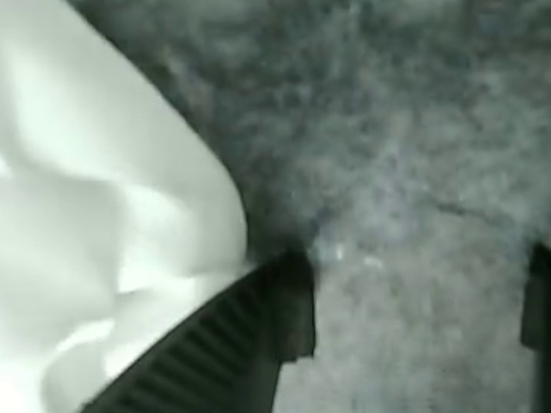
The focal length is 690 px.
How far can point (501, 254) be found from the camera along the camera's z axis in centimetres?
11.2

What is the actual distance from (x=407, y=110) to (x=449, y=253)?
0.03 m

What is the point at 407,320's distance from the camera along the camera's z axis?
12.6cm

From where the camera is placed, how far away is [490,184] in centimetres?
10.0

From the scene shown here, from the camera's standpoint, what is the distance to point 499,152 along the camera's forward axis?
96 millimetres

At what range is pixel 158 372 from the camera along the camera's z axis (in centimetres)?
9.8

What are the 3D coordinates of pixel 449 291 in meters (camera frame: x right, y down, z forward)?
(0.030, 0.015, 0.119)

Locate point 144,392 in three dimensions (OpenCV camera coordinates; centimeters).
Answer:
(-1.7, 2.4, 9.6)

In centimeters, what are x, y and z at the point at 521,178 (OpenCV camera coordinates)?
(3.6, -0.4, 9.9)

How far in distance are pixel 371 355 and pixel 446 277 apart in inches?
1.01

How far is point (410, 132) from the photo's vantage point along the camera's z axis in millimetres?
94

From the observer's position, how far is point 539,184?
100 millimetres

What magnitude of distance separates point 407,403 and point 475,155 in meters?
0.07

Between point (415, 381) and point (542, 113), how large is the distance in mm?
69

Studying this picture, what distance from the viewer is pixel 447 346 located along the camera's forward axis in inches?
5.16

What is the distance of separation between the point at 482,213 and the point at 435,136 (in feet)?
0.06

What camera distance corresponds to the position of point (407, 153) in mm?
97
